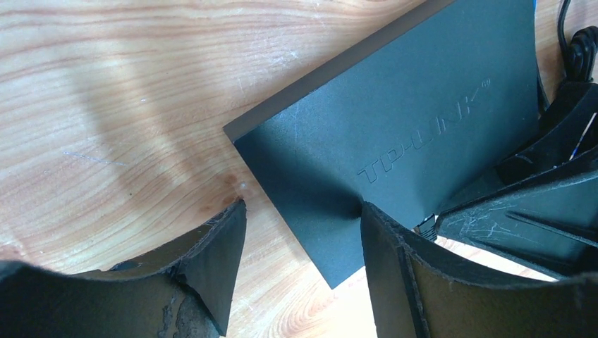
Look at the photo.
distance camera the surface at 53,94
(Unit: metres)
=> The surface at 53,94 appears at a camera distance of 0.108 m.
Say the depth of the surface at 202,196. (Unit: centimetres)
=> Along the camera's viewing axis, the surface at 202,196 is 14.3 cm out.
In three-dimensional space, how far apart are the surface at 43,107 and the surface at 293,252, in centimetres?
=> The distance of the surface at 43,107 from the surface at 293,252 is about 13.0 cm.
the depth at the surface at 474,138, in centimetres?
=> The surface at 474,138 lies at roughly 16.5 cm from the camera.
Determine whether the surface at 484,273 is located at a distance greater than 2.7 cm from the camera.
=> yes
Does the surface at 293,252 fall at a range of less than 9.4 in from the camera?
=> yes
